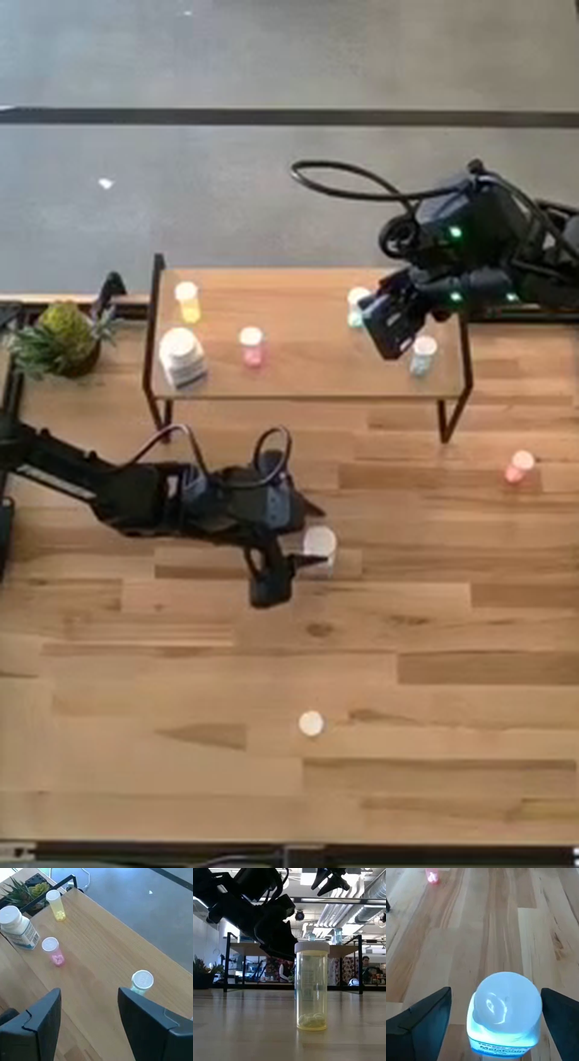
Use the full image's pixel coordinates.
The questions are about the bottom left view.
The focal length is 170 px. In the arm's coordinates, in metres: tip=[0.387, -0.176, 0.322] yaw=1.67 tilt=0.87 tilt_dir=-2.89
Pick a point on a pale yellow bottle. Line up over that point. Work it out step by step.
Pale yellow bottle: at (56, 905)
Where the gripper would land: (103, 1032)
Offset right in the picture ≈ -0.071 m
Offset up in the picture ≈ 0.223 m
Picture right, in the arm's axes = (cos(yaw), sin(yaw)) = (cos(1.67), sin(1.67)) = (-0.099, 0.995)
Picture up, in the arm's axes = (-sin(yaw), cos(yaw)) = (-0.995, -0.099)
Move = offset right × picture right + offset up × picture up = -0.071 × (-0.099, 0.995) + 0.223 × (-0.995, -0.099) = (-0.215, -0.093) m
New position = tip + move = (0.387, -0.176) + (-0.215, -0.093) = (0.172, -0.269) m
Length of the move = √((-0.215)² + (-0.093)²) = 0.234 m
Already lined up (within 0.02 m)? 0.234 ≥ 0.02, so no
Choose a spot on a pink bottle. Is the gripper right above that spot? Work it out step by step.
Pink bottle: at (52, 952)
Where the gripper would land: (103, 1032)
Offset right in the picture ≈ -0.069 m
Offset up in the picture ≈ 0.113 m
Picture right, in the arm's axes = (cos(yaw), sin(yaw)) = (cos(1.67), sin(1.67)) = (-0.099, 0.995)
Picture up, in the arm's axes = (-sin(yaw), cos(yaw)) = (-0.995, -0.099)
Move = offset right × picture right + offset up × picture up = -0.069 × (-0.099, 0.995) + 0.113 × (-0.995, -0.099) = (-0.106, -0.080) m
New position = tip + move = (0.387, -0.176) + (-0.106, -0.080) = (0.281, -0.256) m
Length of the move = √((-0.106)² + (-0.080)²) = 0.133 m
Lined up (within 0.02 m)? 0.133 ≥ 0.02, so no
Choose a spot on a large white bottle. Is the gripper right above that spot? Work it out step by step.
Large white bottle: at (17, 926)
Where the gripper would land: (103, 1032)
Offset right in the picture ≈ -0.127 m
Offset up in the picture ≈ 0.160 m
Picture right, in the arm's axes = (cos(yaw), sin(yaw)) = (cos(1.67), sin(1.67)) = (-0.099, 0.995)
Picture up, in the arm's axes = (-sin(yaw), cos(yaw)) = (-0.995, -0.099)
Move = offset right × picture right + offset up × picture up = -0.127 × (-0.099, 0.995) + 0.160 × (-0.995, -0.099) = (-0.147, -0.142) m
New position = tip + move = (0.387, -0.176) + (-0.147, -0.142) = (0.240, -0.318) m
Length of the move = √((-0.147)² + (-0.142)²) = 0.204 m
Lined up (within 0.02 m)? 0.204 ≥ 0.02, so no
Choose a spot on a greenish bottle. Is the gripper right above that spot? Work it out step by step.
Greenish bottle: at (142, 982)
Where the gripper would land: (103, 1032)
Offset right in the picture ≈ 0.057 m
Offset up in the picture ≈ 0.053 m
Picture right, in the arm's axes = (cos(yaw), sin(yaw)) = (cos(1.67), sin(1.67)) = (-0.099, 0.995)
Picture up, in the arm's axes = (-sin(yaw), cos(yaw)) = (-0.995, -0.099)
Move = offset right × picture right + offset up × picture up = 0.057 × (-0.099, 0.995) + 0.053 × (-0.995, -0.099) = (-0.058, 0.051) m
New position = tip + move = (0.387, -0.176) + (-0.058, 0.051) = (0.329, -0.125) m
Length of the move = √((-0.058)² + 0.051²) = 0.077 m
Lined up (within 0.02 m)? 0.077 ≥ 0.02, so no
